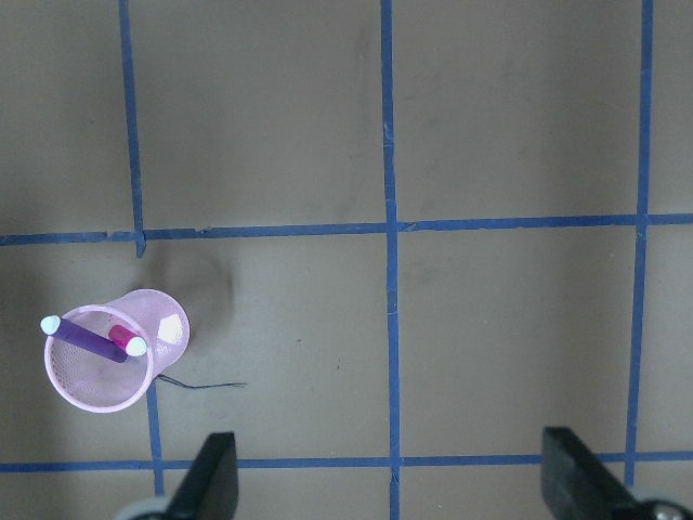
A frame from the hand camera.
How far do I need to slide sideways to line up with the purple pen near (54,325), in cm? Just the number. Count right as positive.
-23.0
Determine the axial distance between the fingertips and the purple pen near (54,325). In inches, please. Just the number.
8.3
